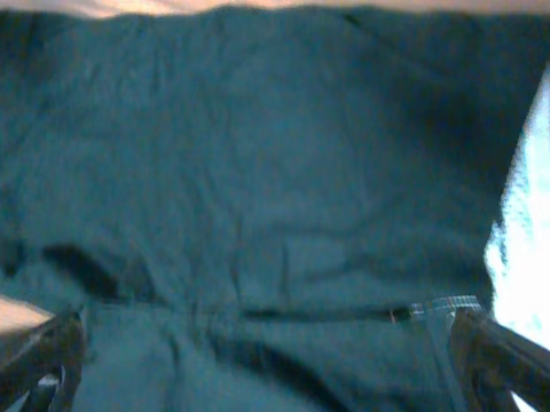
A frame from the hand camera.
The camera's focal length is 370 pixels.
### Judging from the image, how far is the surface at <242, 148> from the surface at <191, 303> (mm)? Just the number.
136

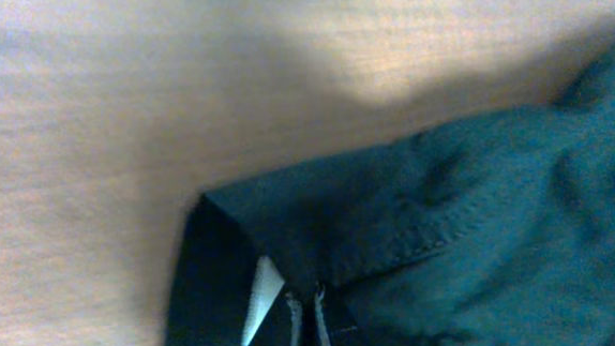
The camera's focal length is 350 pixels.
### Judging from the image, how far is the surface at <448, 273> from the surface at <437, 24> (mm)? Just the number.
103

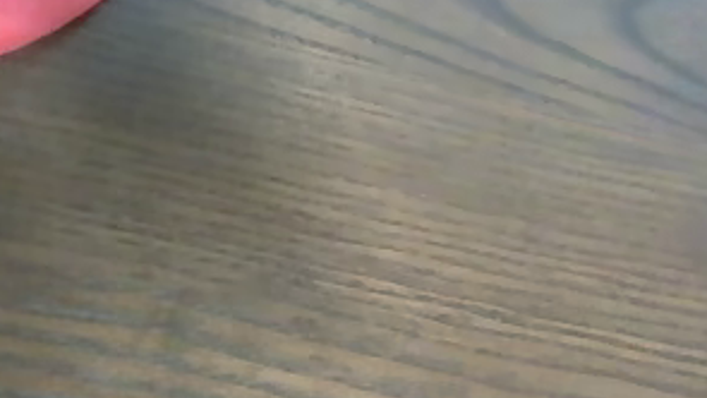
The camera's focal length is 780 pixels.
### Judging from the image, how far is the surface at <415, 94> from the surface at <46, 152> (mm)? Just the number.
153

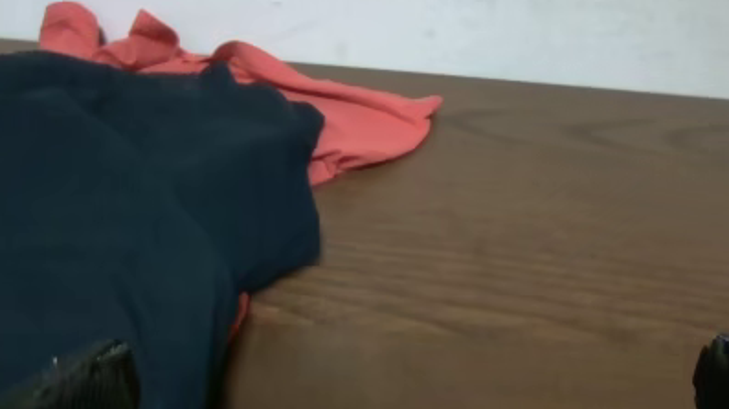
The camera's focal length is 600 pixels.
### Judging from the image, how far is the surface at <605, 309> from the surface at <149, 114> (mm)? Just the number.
314

